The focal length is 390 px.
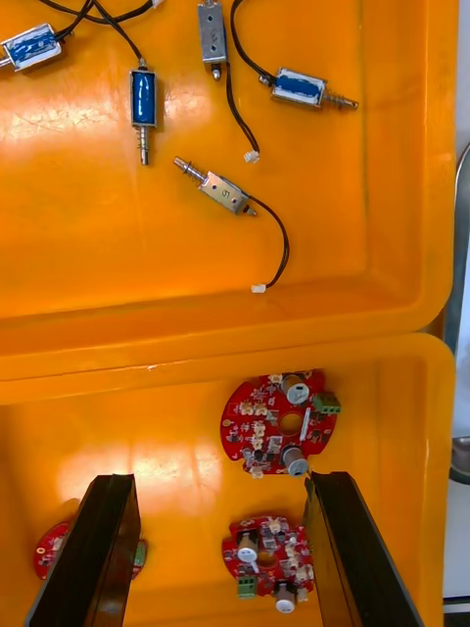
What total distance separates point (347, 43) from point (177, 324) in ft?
0.65

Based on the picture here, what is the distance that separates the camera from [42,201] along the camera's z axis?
25.4 cm

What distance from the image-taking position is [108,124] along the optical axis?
0.24 meters

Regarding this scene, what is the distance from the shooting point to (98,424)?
11.72 inches

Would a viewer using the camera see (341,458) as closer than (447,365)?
No

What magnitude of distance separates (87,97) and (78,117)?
1.3 centimetres

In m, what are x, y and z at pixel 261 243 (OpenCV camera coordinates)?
(0.025, -0.041, 0.264)

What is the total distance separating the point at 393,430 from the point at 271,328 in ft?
0.46

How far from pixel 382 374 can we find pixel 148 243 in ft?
0.65

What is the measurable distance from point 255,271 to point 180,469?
6.73 inches

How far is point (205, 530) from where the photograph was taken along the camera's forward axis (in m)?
0.33

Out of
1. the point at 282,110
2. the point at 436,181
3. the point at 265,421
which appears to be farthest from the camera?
the point at 265,421

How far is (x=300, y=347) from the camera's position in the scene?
0.21 meters

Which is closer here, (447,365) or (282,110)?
(447,365)

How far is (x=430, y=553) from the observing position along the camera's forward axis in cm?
25.7

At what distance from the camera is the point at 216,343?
0.21m

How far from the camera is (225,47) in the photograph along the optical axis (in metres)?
0.22

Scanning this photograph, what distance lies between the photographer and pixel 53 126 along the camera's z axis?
24.1cm

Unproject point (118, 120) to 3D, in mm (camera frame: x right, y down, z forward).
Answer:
(-67, -115, 241)

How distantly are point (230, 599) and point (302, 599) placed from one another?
0.07 m

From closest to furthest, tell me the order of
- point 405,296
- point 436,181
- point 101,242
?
point 436,181
point 405,296
point 101,242

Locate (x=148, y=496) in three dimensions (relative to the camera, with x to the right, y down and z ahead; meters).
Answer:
(-0.064, 0.159, 0.316)

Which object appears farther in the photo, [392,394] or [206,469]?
[206,469]
